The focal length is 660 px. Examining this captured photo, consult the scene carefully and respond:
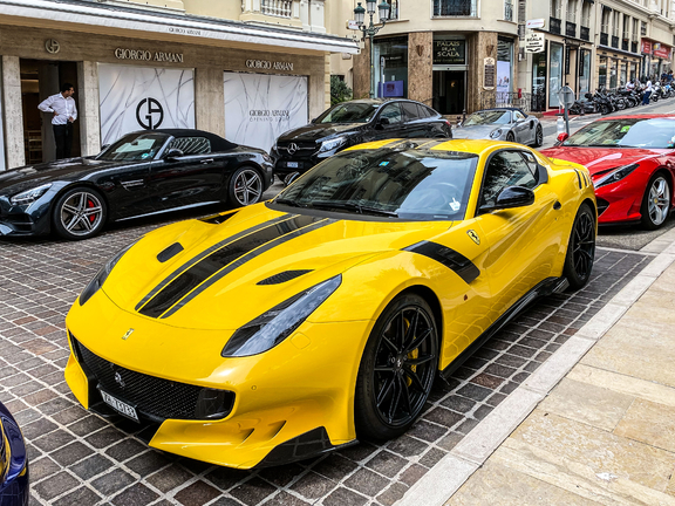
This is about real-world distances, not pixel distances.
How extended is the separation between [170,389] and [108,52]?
14.0 metres

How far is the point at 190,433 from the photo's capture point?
2.75m

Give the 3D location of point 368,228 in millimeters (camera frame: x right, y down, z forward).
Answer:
(178, -138, 3801)

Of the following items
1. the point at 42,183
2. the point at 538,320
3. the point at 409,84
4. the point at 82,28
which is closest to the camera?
the point at 538,320

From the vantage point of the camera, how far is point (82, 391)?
3229mm

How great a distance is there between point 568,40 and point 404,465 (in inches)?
1727

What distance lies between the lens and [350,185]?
4501 mm

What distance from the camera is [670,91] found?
49191mm

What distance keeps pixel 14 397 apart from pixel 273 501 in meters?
1.89

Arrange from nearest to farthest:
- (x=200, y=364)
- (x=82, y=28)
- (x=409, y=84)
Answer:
(x=200, y=364)
(x=82, y=28)
(x=409, y=84)

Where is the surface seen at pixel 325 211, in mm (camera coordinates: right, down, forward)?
(-80, -268, 4265)

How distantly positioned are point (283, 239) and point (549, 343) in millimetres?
2133

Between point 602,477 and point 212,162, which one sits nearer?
point 602,477

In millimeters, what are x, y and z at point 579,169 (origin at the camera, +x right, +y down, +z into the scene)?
(2169, -751, 5953)

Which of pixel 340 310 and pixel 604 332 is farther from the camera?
pixel 604 332

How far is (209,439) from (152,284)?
41.4 inches

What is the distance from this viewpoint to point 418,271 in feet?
11.1

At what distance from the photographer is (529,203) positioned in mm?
4367

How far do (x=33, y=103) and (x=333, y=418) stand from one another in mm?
17113

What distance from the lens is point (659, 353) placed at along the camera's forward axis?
439 cm

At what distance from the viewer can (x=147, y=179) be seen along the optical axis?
9118 mm

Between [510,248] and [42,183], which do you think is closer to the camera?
[510,248]

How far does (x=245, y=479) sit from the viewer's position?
296 cm
